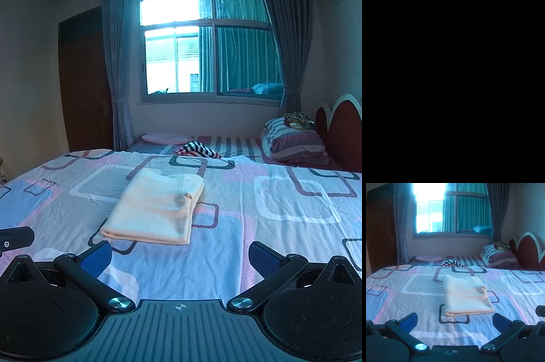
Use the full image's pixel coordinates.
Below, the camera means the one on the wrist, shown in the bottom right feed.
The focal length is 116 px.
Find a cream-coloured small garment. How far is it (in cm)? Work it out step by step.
Pixel: (467, 297)
Edges: (444, 295), (486, 292)
Apparent span = sqrt((486 - 444)^2 + (295 - 292)^2) = 42 px
True span ≈ 18.2 cm
Depth = focal length * true span / apparent span = 116 * 18.2 / 42 = 50.3 cm
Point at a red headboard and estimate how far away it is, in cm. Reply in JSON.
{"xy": [529, 249], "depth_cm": 150.6}
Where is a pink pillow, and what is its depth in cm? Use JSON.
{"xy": [429, 258], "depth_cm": 204.7}
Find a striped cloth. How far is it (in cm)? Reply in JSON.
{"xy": [453, 263], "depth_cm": 133.2}
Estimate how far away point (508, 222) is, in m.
2.013
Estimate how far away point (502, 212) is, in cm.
188.6
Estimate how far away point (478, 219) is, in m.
2.145
